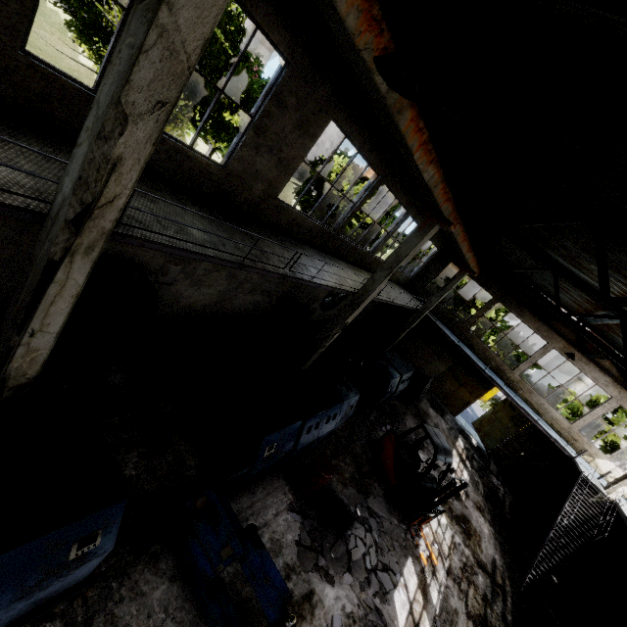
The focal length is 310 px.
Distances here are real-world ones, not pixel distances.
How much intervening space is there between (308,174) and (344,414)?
1866 centimetres

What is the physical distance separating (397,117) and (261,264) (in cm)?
388

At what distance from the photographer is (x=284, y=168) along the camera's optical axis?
337 inches

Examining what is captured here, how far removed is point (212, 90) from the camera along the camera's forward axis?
1372cm

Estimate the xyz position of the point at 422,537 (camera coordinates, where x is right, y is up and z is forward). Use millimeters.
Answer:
(3574, -7325, 10258)

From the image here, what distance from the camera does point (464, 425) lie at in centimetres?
2348

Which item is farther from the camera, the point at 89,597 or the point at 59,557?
the point at 89,597

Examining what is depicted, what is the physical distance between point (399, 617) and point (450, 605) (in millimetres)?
2431

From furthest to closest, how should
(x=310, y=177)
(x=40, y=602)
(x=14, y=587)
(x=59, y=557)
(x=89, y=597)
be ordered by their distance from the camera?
(x=310, y=177)
(x=89, y=597)
(x=40, y=602)
(x=59, y=557)
(x=14, y=587)

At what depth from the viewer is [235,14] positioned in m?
14.1

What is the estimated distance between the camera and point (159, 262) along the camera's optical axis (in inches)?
327

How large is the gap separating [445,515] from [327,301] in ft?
35.1

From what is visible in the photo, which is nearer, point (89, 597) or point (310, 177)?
point (89, 597)

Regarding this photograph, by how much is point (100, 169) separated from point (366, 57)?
361 centimetres

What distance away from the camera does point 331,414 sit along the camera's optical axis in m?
9.07

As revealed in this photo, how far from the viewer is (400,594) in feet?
26.4

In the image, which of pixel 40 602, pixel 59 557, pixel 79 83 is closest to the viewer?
pixel 59 557

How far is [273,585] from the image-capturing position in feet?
15.3

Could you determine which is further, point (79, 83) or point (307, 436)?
point (307, 436)

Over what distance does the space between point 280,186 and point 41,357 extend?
6831 mm

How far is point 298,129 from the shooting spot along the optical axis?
7934mm

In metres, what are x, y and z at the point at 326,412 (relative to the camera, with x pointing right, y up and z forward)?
(0.37, -2.76, 8.70)

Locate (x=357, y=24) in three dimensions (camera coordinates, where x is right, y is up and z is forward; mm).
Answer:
(523, 3476, 3764)
